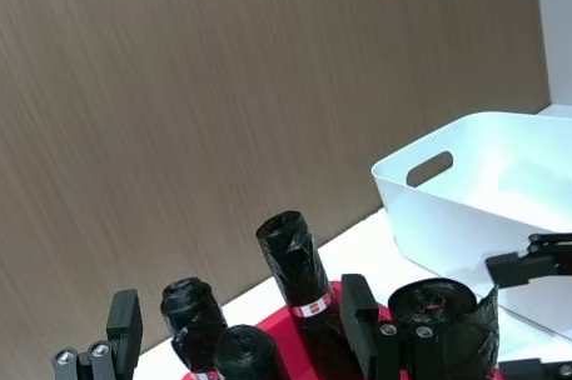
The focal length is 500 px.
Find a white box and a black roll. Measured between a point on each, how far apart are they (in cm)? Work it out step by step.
White box: pixel (527, 174), depth ≈ 59.9 cm
Black roll: pixel (249, 363), depth ≈ 27.9 cm
Gap in the image plane ≈ 36.9 cm
Depth gap = 59.9 - 27.9 = 32.0 cm
Distance = √(gap in the image plane² + depth gap²) = √(36.9² + 32.0²) = 48.8 cm
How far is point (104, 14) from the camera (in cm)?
51.2
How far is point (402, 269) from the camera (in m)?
0.574
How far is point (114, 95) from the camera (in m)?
0.528
